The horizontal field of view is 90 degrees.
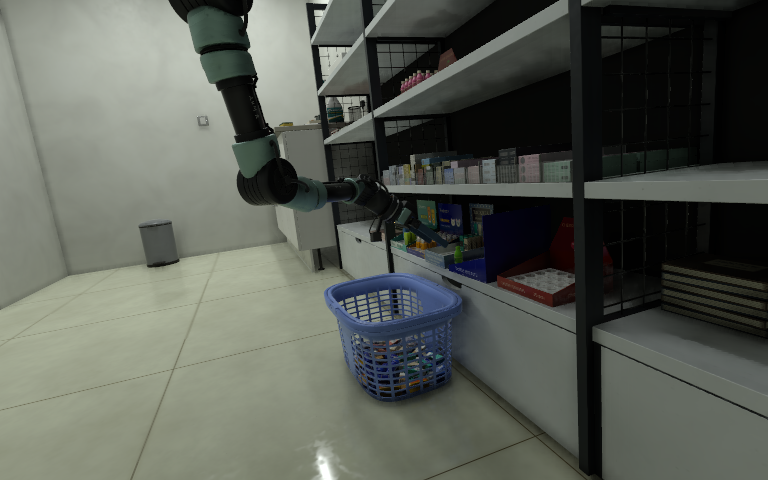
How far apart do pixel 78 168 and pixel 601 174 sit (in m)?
3.873

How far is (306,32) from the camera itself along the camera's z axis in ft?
11.943

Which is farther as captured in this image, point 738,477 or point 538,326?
point 538,326

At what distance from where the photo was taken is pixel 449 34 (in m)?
1.451

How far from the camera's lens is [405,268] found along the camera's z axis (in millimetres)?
1407

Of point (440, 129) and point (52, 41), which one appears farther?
point (52, 41)

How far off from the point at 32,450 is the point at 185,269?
2173mm

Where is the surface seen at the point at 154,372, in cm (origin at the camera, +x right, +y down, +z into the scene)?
(-76.3, 44.1, 128.1)

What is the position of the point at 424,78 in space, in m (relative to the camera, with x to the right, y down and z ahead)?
(0.129, -0.516, 1.230)

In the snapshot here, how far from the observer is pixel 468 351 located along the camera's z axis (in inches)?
41.63

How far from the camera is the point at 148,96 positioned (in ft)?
10.748

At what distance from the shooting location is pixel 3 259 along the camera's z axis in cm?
244.4

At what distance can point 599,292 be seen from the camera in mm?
639

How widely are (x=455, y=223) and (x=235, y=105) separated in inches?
33.26

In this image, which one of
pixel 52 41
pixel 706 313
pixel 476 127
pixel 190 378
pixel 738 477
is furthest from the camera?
pixel 52 41

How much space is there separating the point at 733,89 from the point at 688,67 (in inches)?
3.65

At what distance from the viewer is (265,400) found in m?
1.043

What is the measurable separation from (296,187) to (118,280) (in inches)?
111.20

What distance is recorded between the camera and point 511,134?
1.216 metres

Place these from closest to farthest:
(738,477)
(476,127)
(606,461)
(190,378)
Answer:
(738,477) → (606,461) → (190,378) → (476,127)

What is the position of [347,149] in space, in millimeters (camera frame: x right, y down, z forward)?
(-227, -564, 2399)

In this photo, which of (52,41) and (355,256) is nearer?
(355,256)

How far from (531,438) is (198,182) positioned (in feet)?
11.391
